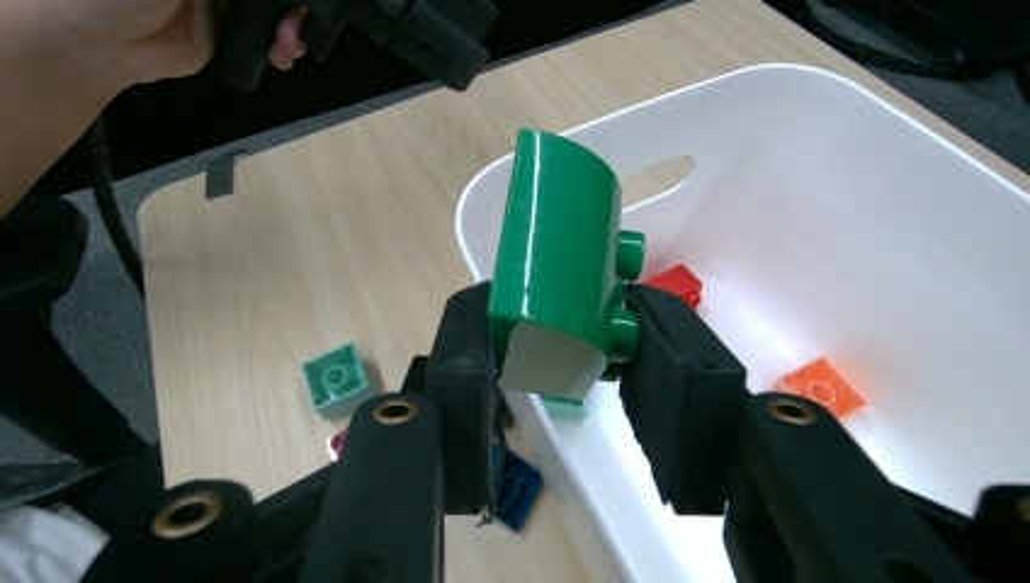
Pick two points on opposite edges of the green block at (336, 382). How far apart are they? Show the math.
True span ≈ 3.0 cm
Opposite edges: (311, 395), (362, 371)
Span in the image = √((362 - 311)² + (395 - 371)²) = 56 px
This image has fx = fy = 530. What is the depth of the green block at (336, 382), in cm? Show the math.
Distance = focal length · true span / span in the image = 530 · 3.0 / 56 = 28.4 cm
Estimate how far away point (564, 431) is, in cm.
29.1
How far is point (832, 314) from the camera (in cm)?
27.4
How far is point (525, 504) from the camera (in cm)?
26.7
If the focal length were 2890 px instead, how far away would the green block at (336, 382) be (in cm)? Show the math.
Distance = focal length · true span / span in the image = 2890 · 3.0 / 56 = 154.8 cm
